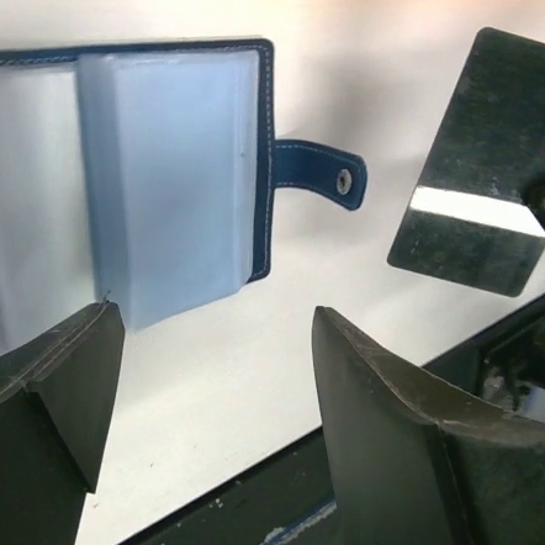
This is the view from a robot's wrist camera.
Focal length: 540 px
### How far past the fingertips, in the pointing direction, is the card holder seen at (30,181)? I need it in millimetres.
About 45 mm.

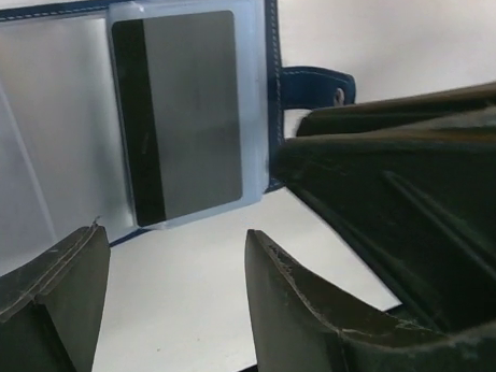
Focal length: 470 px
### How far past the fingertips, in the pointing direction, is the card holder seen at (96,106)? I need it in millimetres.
About 65 mm.

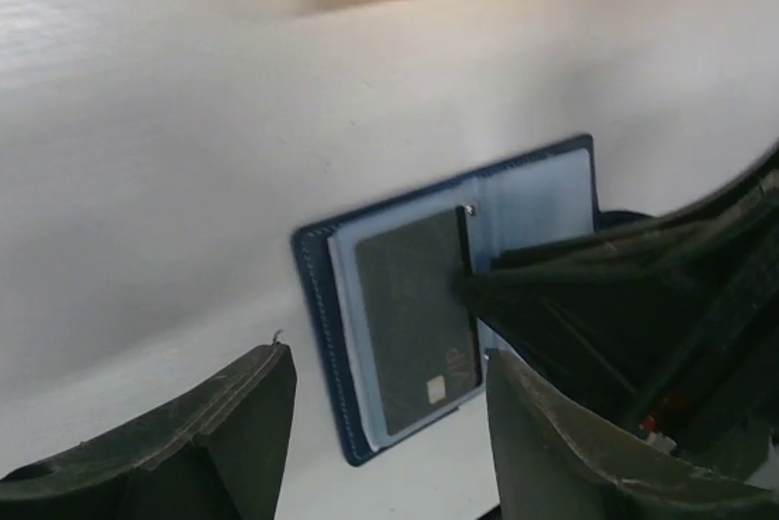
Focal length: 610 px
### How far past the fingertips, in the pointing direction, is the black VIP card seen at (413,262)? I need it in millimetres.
About 80 mm.

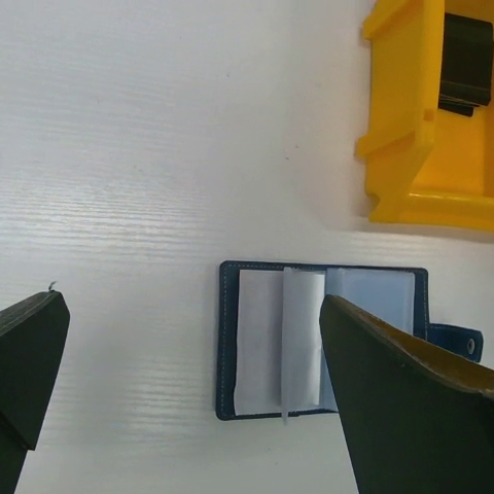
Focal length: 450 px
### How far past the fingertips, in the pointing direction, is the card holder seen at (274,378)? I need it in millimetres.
About 43 mm.

